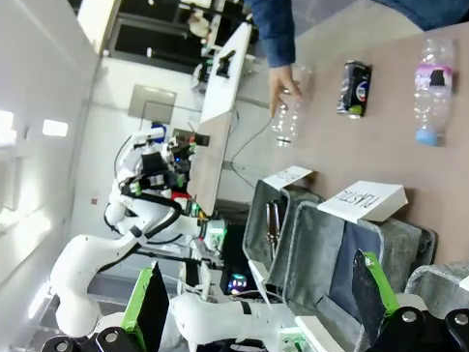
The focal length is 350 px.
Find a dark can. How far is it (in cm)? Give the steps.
Position in the image: (355, 89)
Edge pixels: (341, 87), (369, 92)
Size in pixels = sqrt((369 - 341)^2 + (92 - 87)^2) = 28 px
Real size ≈ 5.7 cm
Distance = focal length * real size / size in pixels = 350 * 5.7 / 28 = 71.2 cm
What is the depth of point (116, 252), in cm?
90.7
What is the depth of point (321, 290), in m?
0.68
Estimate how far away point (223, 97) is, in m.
1.83
